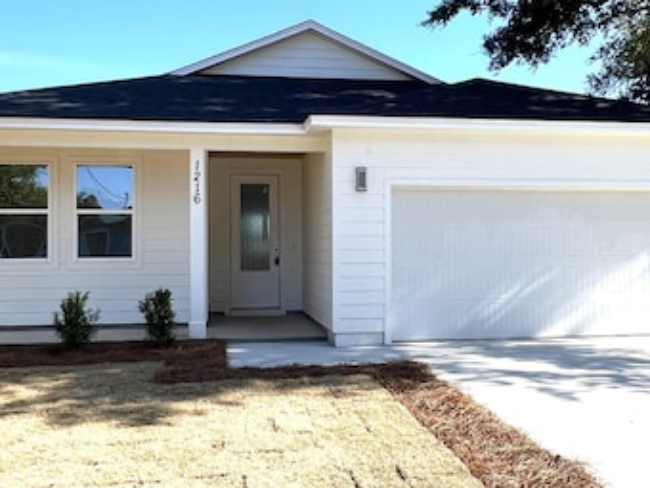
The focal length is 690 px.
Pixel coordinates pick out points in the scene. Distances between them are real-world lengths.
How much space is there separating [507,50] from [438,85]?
232 centimetres

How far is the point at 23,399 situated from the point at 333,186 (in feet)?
13.9

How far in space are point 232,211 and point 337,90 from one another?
8.89 ft

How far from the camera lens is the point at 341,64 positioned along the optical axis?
12887 millimetres

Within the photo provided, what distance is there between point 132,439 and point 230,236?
7.48 m

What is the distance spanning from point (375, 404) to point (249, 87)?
749 cm

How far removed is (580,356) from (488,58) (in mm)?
7978

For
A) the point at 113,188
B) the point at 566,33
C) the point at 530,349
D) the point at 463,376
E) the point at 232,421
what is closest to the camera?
the point at 232,421

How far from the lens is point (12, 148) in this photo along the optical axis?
978cm

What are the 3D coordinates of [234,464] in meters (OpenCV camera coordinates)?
(-0.52, 1.26, 3.99)

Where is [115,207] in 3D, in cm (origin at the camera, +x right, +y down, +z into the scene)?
(-306, -53, 1014)

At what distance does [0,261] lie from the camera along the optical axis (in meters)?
9.87

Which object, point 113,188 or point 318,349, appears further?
point 113,188

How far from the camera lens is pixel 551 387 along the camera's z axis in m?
6.00

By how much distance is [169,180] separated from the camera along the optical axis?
10236mm

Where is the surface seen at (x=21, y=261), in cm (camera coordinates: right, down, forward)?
(-431, 24, 990)

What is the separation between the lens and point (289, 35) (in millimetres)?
12681

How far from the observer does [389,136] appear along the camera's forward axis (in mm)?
8533

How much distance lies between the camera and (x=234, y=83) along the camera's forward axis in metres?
11.9

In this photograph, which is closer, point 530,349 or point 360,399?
point 360,399

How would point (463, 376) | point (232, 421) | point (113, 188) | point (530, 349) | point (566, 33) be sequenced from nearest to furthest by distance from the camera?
point (232, 421)
point (463, 376)
point (530, 349)
point (113, 188)
point (566, 33)

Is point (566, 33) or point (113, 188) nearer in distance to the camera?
point (113, 188)

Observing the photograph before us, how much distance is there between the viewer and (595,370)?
267 inches
